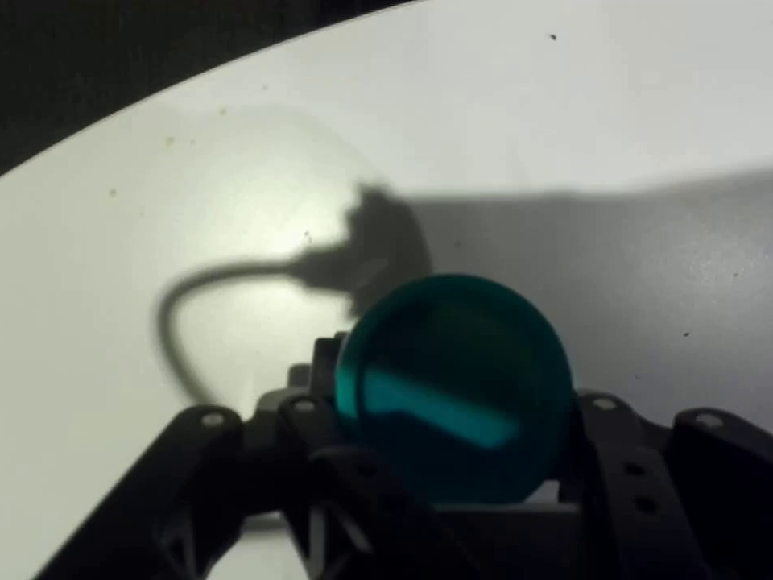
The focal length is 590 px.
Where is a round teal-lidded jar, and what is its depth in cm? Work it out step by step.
Location: (453, 385)
Edge pixels: (375, 306), (550, 472)
Size in the image = sqrt((550 - 375)^2 + (472 - 306)^2) = 241 px
Actual size: about 5.0 cm
Depth = focal length * actual size / size in the image = 590 * 5.0 / 241 = 12.2 cm
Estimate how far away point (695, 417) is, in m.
0.120
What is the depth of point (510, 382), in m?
0.124
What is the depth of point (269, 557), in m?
0.191
